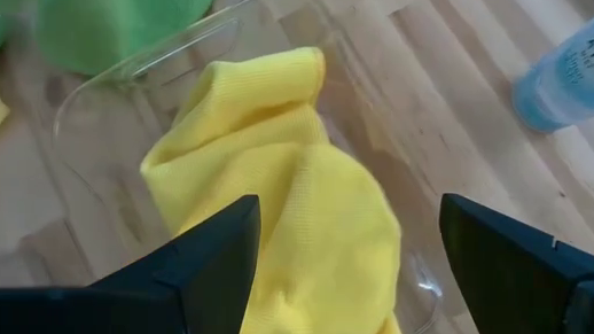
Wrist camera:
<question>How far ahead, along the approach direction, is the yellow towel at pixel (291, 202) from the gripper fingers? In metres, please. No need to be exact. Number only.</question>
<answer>0.09</answer>
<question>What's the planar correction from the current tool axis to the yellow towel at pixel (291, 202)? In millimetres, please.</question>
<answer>26 to the left and 48 down</answer>
